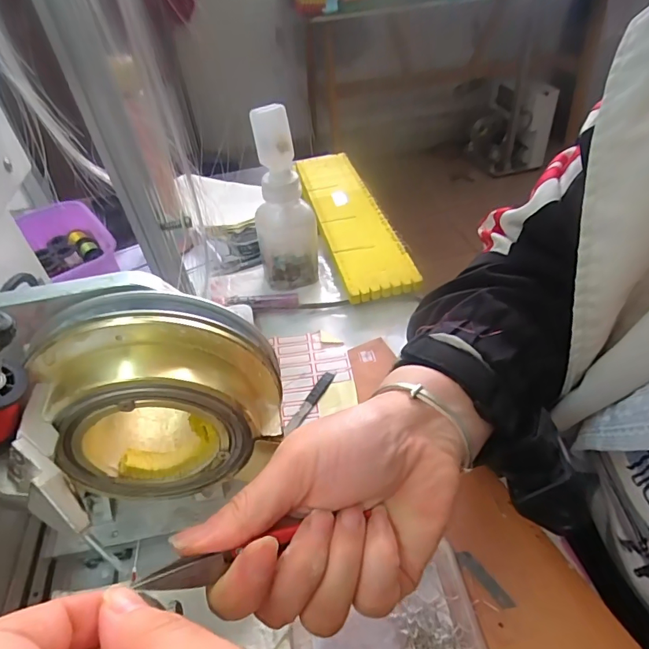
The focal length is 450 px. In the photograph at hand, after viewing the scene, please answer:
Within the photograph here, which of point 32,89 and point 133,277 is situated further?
point 32,89

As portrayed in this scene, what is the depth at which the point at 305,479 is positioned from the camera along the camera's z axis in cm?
18.8

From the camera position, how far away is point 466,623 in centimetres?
27.0

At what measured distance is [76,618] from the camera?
12.7 cm

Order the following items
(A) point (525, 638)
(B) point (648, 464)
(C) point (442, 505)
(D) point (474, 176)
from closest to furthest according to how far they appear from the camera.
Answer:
(C) point (442, 505), (B) point (648, 464), (A) point (525, 638), (D) point (474, 176)

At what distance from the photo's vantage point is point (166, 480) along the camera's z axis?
234 mm

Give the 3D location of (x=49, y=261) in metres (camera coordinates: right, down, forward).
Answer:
(-0.332, -0.076, 0.548)

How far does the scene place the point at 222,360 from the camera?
210 mm

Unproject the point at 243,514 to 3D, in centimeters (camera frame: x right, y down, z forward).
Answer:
(-3.2, 7.6, 18.1)

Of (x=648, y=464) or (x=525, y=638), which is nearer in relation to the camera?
(x=648, y=464)

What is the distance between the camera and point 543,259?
30.0cm

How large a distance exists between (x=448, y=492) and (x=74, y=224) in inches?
23.37

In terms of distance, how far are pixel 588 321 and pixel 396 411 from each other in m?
0.12

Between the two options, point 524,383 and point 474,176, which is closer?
point 524,383

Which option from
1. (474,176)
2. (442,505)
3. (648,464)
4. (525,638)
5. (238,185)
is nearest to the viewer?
(442,505)

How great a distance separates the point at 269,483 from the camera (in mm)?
187

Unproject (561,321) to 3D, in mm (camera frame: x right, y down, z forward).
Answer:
(146, -2, 279)

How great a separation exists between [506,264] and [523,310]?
0.04 m

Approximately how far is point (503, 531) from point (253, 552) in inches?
8.32

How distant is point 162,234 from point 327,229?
0.802ft

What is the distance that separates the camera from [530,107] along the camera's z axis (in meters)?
1.95

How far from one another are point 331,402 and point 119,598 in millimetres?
272

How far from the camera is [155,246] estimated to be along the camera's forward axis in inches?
14.55
